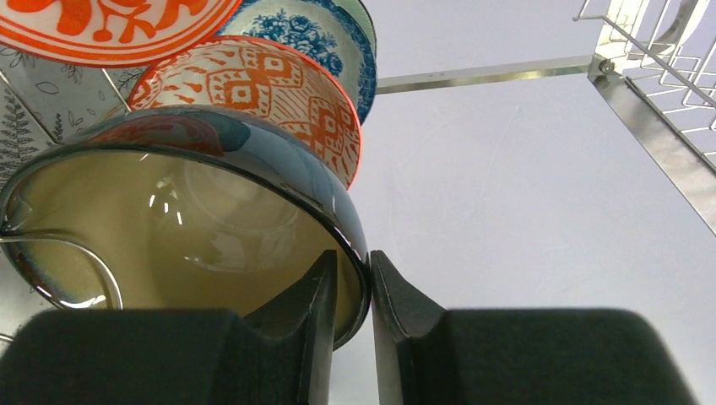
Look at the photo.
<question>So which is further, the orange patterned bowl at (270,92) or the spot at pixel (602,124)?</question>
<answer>The spot at pixel (602,124).</answer>
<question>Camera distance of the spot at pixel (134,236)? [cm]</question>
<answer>About 15.5 cm.</answer>
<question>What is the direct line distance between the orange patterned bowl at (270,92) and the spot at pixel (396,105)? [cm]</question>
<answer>About 40.1 cm.</answer>
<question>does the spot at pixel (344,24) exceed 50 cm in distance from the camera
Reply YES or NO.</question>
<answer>NO.</answer>
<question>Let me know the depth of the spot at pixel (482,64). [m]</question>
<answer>About 0.558 m.</answer>
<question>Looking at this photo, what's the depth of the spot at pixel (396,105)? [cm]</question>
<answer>About 58.5 cm.</answer>
